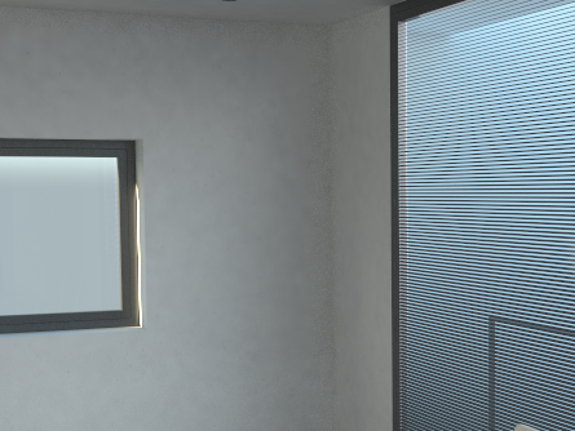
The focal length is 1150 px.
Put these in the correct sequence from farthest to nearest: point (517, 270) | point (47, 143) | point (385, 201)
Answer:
1. point (47, 143)
2. point (385, 201)
3. point (517, 270)

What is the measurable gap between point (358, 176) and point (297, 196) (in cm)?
51

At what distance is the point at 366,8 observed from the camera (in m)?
6.37

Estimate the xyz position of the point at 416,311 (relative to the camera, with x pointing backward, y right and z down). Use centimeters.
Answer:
(-601, 68, 51)

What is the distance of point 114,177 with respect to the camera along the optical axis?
690cm

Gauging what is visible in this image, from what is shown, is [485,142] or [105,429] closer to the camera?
[485,142]

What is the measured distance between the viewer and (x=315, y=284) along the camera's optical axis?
711cm

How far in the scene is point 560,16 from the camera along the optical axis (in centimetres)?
472

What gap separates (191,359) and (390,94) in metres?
1.97

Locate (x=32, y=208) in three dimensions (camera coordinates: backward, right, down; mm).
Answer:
(-6747, -1435, -34)

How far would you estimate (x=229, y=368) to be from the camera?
22.7ft

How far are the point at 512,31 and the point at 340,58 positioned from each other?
1.97m

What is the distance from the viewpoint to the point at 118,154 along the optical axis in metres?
6.89

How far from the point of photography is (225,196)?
272 inches

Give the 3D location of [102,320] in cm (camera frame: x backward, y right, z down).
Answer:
(-687, -108, 62)

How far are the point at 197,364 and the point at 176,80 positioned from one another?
1.67 metres

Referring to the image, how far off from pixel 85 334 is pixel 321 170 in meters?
1.71

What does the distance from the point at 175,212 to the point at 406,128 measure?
152 cm

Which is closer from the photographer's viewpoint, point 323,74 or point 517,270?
point 517,270

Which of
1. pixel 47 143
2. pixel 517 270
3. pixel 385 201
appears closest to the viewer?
pixel 517 270

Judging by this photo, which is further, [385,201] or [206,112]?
[206,112]

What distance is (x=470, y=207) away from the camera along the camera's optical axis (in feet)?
17.9

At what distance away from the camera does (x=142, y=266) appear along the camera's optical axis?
6.82 meters
